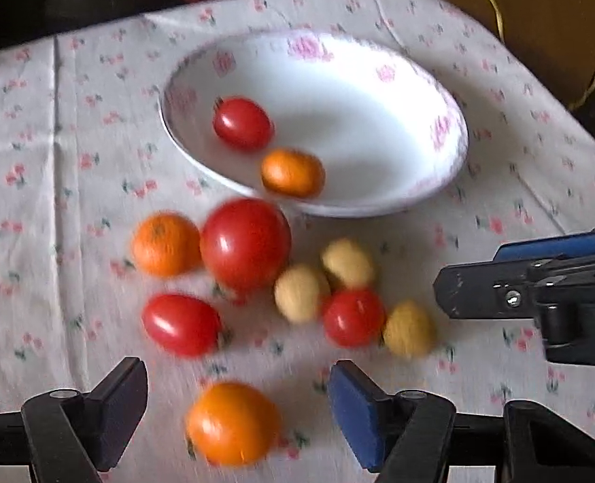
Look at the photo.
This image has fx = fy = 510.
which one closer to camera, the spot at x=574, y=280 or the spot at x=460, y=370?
The spot at x=574, y=280.
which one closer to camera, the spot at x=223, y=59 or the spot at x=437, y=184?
The spot at x=437, y=184.
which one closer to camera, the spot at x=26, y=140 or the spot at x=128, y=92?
The spot at x=26, y=140.
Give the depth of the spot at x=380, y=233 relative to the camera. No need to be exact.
0.28 m.
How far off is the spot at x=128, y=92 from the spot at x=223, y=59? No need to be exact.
0.07 m.
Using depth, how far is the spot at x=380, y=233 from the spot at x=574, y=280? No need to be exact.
0.17 m.
